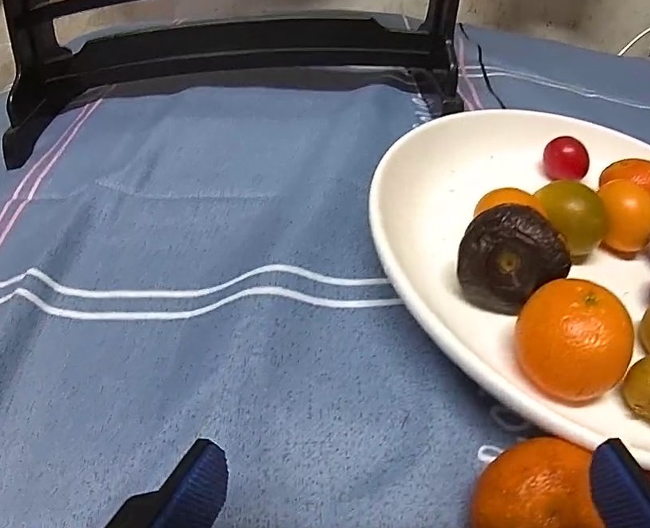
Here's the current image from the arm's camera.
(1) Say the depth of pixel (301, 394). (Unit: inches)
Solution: 6.8 inches
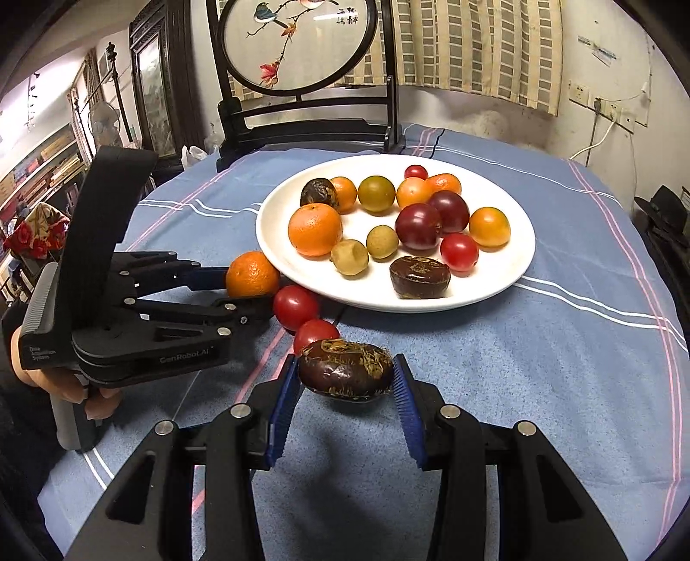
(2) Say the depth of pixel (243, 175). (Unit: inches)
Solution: 15.6 inches
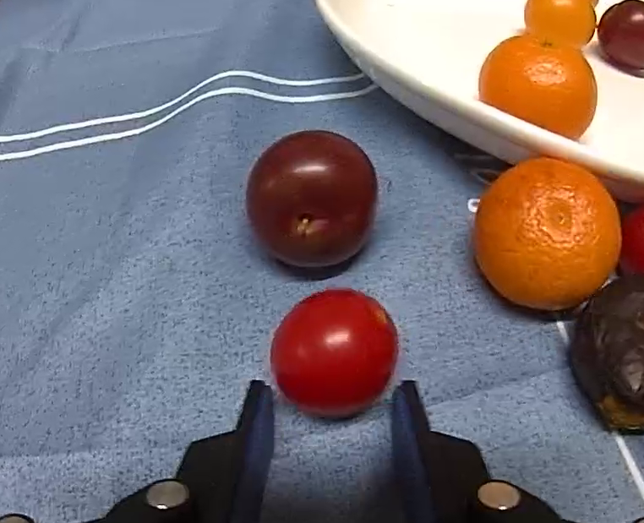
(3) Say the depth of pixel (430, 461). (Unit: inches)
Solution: 3.5 inches
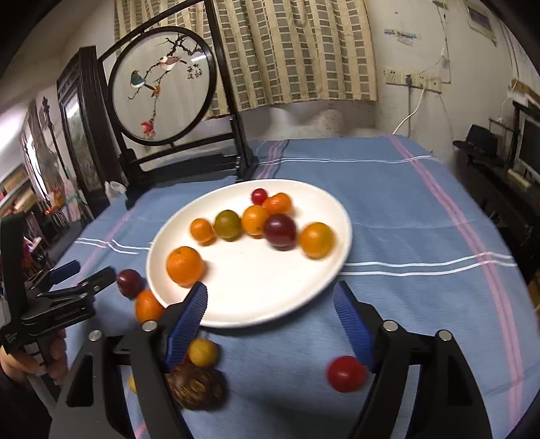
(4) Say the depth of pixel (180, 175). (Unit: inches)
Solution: 18.4 inches
